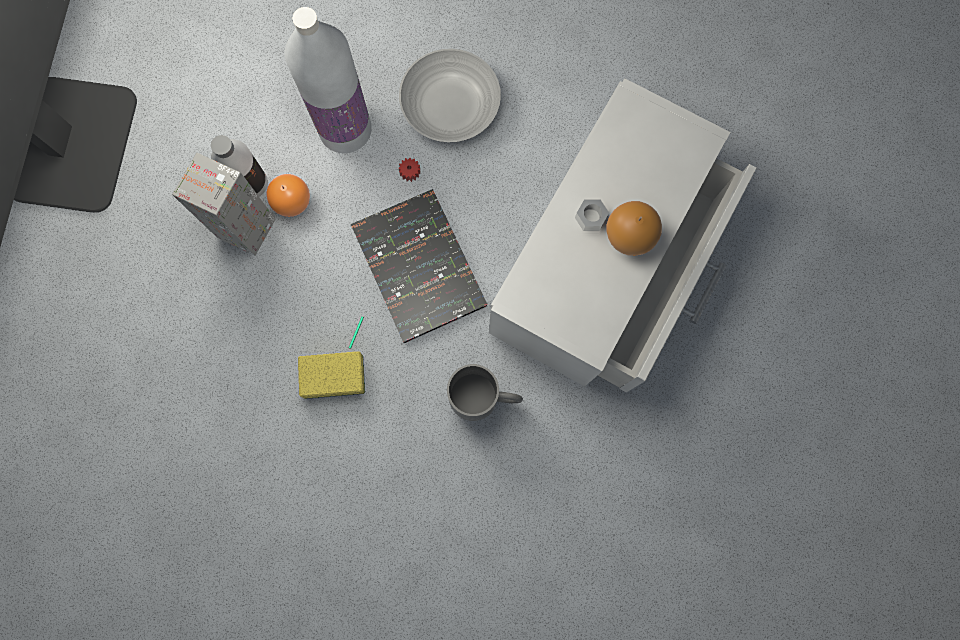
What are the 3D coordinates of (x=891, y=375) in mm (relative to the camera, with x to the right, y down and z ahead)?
(637, 86, 1200)

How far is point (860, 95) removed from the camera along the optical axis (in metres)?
1.297

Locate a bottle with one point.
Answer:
(328, 82)

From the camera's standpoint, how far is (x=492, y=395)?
118.5cm

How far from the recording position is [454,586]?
1.132 metres

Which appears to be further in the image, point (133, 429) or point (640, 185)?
point (133, 429)

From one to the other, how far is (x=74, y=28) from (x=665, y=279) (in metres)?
1.071

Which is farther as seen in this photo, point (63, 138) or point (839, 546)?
point (63, 138)

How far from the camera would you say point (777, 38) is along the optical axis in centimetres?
131.8

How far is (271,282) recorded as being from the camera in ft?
4.015

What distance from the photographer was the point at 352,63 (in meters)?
1.077

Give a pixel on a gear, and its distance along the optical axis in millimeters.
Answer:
(409, 169), 1263 millimeters

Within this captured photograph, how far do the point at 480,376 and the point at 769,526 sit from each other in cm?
48.4

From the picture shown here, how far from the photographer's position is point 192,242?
1.236 metres

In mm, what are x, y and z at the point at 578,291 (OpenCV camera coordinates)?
(134, -39, 1053)

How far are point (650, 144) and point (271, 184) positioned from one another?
1.885 feet

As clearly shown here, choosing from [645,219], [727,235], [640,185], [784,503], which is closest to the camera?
[645,219]

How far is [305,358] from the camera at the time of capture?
116.6cm

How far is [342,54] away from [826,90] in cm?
80.8
